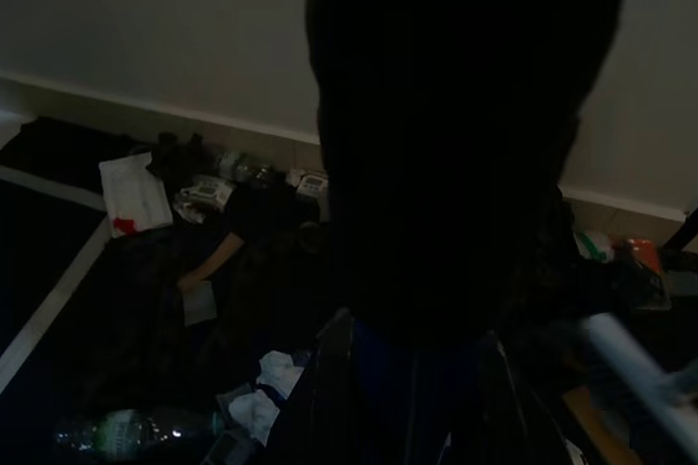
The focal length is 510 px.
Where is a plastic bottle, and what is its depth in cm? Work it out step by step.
Position in the image: (121, 435)
Edge pixels: (57, 445), (222, 421)
Span in the image = sqrt((222 - 57)^2 + (445 - 421)^2) = 167 px
Actual span: about 19.8 cm
Depth = focal length * actual span / span in the image = 510 * 19.8 / 167 = 60.5 cm
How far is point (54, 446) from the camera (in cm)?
61.9
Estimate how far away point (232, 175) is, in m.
0.906
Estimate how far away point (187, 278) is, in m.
0.790
